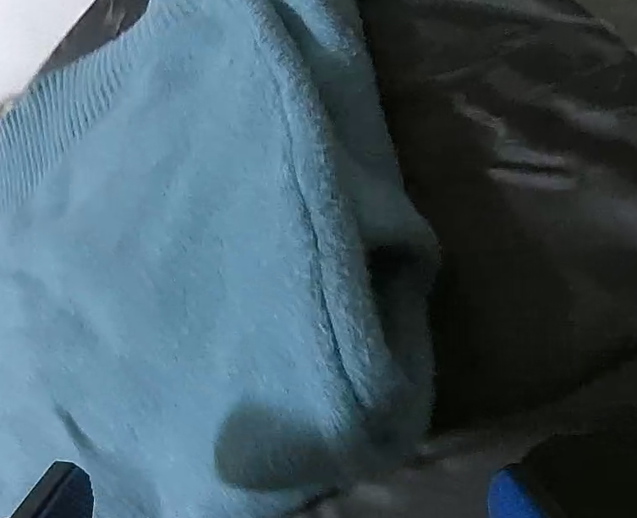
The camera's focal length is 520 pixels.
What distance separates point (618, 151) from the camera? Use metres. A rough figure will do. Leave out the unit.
0.12
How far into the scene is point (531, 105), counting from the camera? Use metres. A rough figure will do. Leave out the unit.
0.14
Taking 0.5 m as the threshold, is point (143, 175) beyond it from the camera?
no
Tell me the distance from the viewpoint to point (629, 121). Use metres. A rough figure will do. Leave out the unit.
0.12
